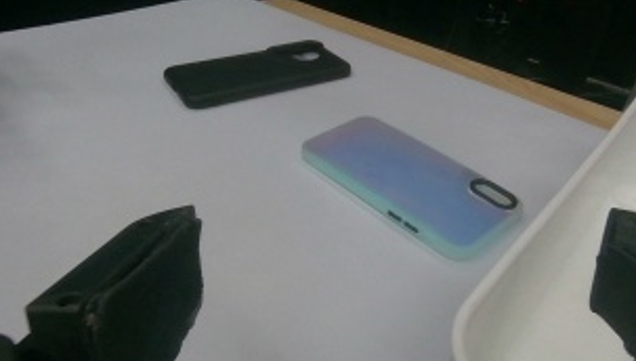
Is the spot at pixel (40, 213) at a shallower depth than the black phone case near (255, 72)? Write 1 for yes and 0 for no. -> 1
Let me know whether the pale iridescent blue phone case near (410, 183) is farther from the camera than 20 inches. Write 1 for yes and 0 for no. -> 0
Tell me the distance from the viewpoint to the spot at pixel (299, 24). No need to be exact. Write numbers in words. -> Twenty-three inches.
